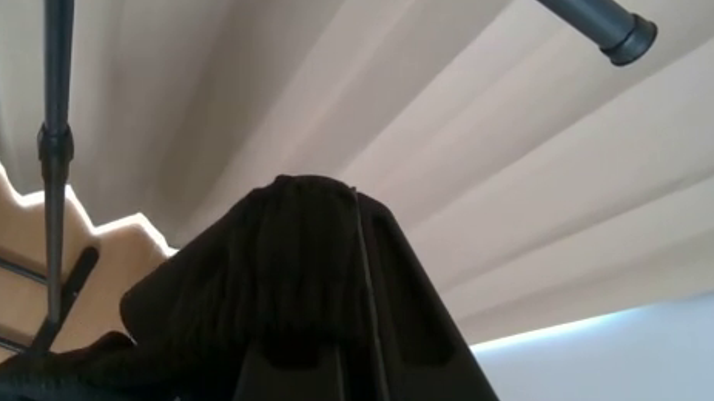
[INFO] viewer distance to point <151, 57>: 29.6 in.
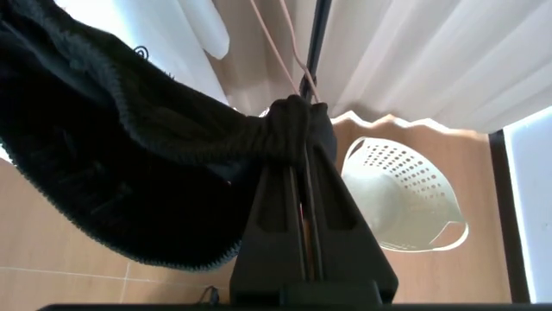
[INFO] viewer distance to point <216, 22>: 25.5 in.
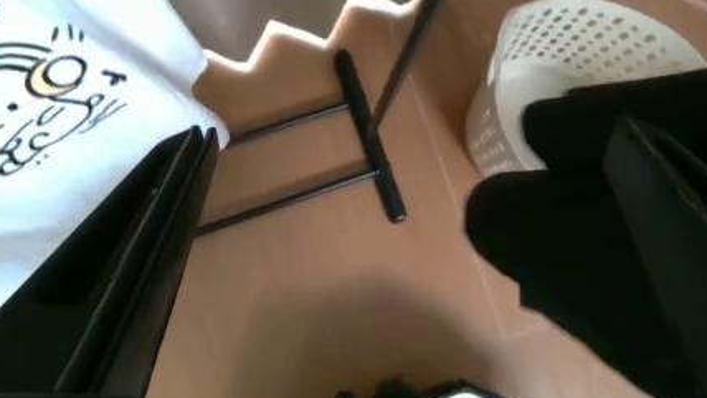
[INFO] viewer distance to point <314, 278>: 46.0 in.
